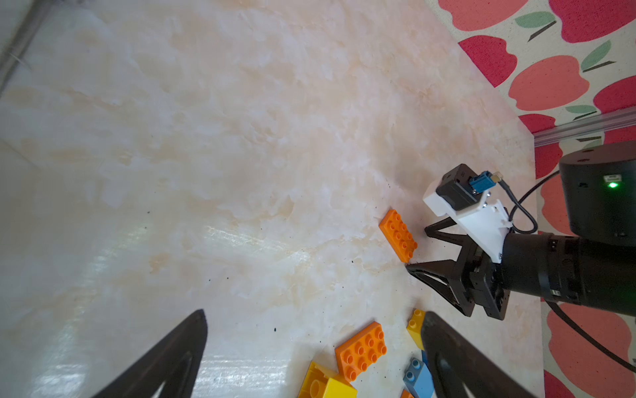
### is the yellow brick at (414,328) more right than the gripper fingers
yes

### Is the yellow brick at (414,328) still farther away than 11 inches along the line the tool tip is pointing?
no

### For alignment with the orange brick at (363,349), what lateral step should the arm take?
right 2.1 inches

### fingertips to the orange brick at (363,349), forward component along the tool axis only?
3.2 inches

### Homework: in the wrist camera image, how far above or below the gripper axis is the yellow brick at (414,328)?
down 7.5 inches

